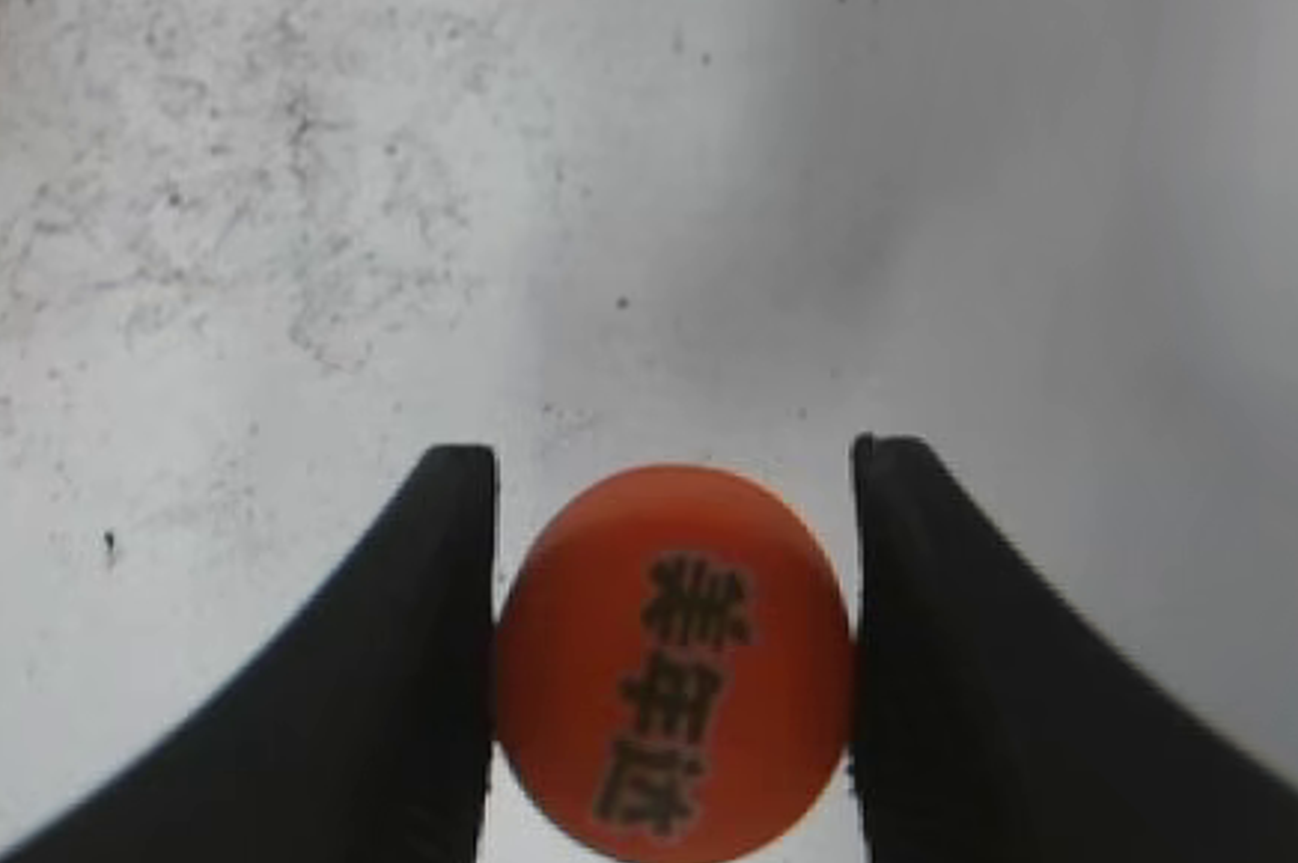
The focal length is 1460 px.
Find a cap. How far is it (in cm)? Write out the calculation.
Location: (671, 662)
Endpoints: (495, 668), (852, 668)
Apparent size = 852 - 495 = 357 px
Real size ~ 2.7 cm
Distance from the camera = focal length * real size / apparent size = 1460 * 2.7 / 357 = 11.0 cm
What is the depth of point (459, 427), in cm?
16.6
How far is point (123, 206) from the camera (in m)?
0.166
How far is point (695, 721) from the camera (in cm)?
10.4
